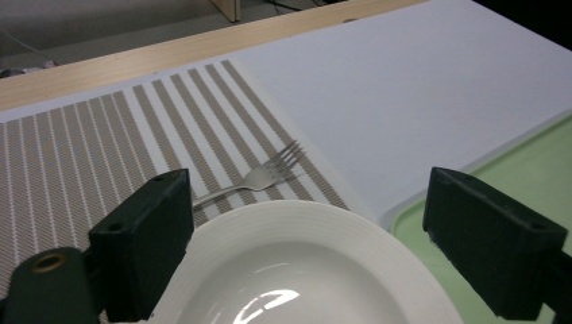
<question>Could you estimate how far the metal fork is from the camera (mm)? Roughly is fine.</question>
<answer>282</answer>
